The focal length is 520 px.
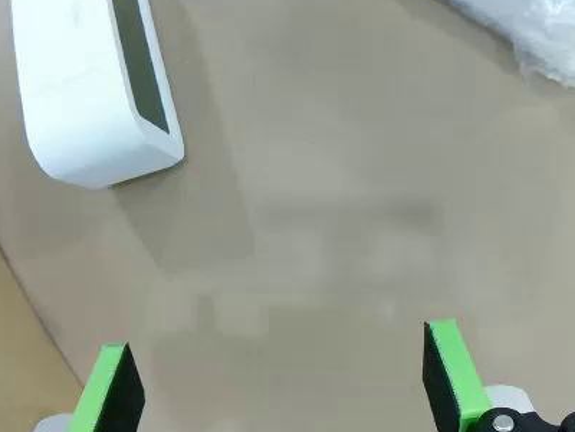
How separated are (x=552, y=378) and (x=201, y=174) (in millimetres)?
203

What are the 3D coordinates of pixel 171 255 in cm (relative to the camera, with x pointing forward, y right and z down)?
(25.6, -5.8, 2.0)

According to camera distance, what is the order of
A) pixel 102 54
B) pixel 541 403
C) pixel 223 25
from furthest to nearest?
pixel 223 25 → pixel 541 403 → pixel 102 54

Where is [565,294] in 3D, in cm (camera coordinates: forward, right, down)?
(23.0, 13.7, 3.9)

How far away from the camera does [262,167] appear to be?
25.3 centimetres

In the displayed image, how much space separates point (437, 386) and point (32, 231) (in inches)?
9.19

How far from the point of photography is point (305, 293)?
24.7cm

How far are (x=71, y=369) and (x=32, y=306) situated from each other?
4.1 centimetres

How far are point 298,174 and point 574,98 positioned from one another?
0.486ft

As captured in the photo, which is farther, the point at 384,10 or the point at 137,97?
the point at 384,10

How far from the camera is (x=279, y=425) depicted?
0.800ft

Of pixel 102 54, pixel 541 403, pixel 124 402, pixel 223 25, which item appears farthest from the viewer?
pixel 223 25

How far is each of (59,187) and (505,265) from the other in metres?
0.234

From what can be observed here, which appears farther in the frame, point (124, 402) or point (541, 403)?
point (541, 403)

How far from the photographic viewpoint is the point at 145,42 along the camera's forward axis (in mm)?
240

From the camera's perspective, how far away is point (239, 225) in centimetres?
25.3

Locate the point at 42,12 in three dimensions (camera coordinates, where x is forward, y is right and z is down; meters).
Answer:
(0.197, -0.106, -0.088)

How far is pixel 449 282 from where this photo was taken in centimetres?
23.8

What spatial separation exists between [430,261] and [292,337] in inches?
2.95

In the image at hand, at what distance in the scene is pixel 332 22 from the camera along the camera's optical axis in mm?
253

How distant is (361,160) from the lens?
0.247 metres

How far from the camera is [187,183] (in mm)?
257
